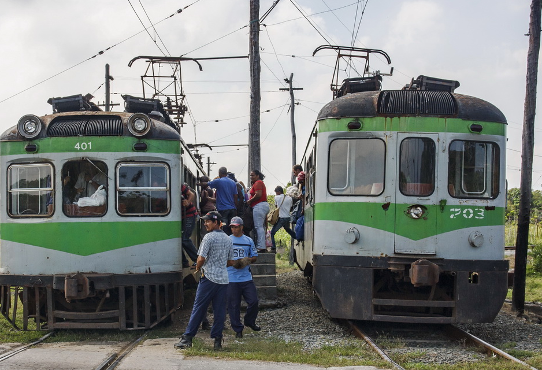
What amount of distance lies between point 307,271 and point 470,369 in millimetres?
6082

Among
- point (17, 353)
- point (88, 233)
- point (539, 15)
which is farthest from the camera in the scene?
point (539, 15)

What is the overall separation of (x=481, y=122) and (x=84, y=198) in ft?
18.8

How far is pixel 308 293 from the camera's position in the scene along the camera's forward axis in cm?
1458

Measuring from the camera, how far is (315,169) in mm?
10287

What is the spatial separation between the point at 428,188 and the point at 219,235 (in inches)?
120

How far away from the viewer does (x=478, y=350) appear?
8.74m

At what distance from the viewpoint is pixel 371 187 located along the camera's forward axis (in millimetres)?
9608

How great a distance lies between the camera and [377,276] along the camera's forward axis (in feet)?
32.2

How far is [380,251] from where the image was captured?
373 inches

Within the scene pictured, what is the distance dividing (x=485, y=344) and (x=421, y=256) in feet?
4.68

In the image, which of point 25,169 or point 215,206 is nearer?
point 25,169

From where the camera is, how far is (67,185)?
32.3 feet

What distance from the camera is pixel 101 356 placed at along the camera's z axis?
7.95 meters

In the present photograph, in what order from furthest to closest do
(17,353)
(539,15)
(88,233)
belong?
1. (539,15)
2. (88,233)
3. (17,353)

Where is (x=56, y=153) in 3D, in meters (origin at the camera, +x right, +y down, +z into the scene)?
(-3.12, -0.46, 9.83)

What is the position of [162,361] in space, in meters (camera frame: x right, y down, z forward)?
(-1.20, 1.96, 7.55)

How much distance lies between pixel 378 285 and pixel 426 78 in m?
3.26

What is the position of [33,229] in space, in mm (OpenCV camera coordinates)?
(-3434, 649, 9785)

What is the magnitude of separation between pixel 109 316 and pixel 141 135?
2.64m

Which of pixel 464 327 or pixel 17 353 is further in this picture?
pixel 464 327

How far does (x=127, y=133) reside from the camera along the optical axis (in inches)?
392

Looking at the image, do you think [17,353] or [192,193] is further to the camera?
[192,193]
